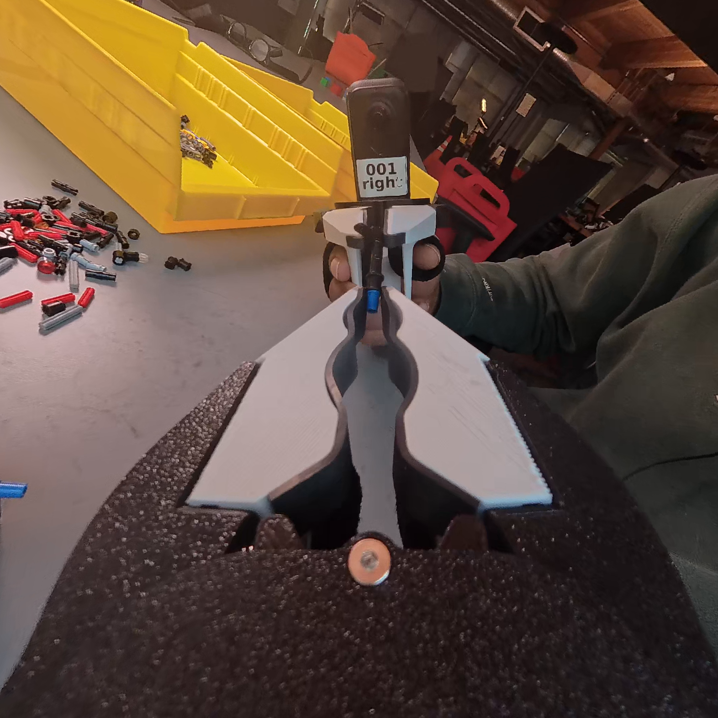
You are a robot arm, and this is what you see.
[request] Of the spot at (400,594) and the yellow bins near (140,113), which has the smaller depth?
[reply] spot at (400,594)
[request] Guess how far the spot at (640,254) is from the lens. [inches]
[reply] 12.4
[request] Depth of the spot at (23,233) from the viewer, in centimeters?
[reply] 23.2
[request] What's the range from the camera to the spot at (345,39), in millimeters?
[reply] 2402
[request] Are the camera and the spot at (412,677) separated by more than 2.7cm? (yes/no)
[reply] Yes
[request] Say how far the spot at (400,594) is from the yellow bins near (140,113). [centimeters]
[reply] 33.3
